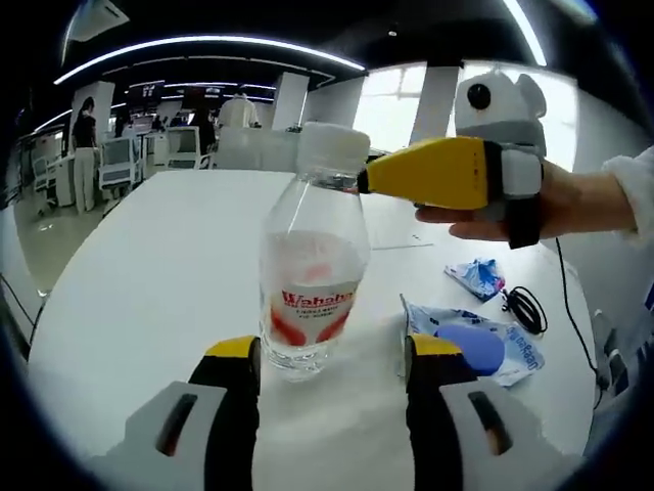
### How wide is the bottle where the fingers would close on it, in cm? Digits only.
5.2

